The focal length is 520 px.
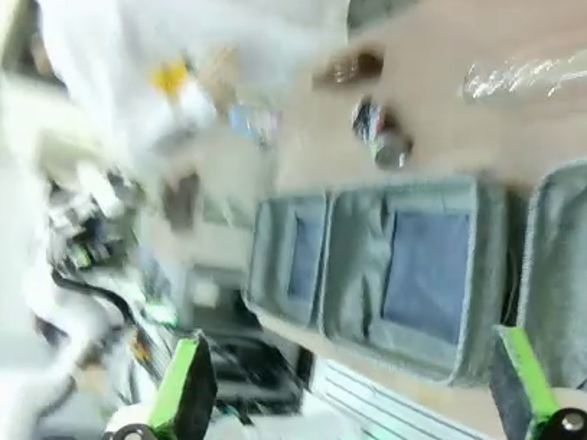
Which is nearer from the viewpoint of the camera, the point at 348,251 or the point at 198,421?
the point at 198,421

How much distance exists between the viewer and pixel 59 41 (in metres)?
1.079

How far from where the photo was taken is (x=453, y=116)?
0.677 meters

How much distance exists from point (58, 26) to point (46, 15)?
0.044m

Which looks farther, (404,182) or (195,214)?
(195,214)

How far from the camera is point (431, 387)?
63.2cm

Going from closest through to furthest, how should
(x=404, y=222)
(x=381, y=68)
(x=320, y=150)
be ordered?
(x=404, y=222), (x=381, y=68), (x=320, y=150)

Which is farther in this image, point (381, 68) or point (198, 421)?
point (381, 68)

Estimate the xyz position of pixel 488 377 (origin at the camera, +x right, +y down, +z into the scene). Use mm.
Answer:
(202, 167, 506)

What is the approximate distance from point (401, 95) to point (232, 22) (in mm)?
527

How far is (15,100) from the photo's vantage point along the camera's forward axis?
4890mm

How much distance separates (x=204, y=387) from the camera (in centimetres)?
13.3

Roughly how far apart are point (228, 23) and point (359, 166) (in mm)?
518

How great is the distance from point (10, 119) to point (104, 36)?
463.6 centimetres

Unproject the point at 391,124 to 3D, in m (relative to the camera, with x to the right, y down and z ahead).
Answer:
(0.155, -0.151, 0.808)

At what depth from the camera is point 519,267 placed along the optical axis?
1.681ft

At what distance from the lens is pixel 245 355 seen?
8.697ft

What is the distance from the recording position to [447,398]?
1.965ft

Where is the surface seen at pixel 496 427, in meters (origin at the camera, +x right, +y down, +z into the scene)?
(0.225, 0.236, 0.524)

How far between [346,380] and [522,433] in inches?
39.45

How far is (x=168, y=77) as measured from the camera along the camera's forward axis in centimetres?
120.7

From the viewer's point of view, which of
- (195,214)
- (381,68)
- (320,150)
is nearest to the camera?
(381,68)

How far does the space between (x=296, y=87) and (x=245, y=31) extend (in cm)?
17.8
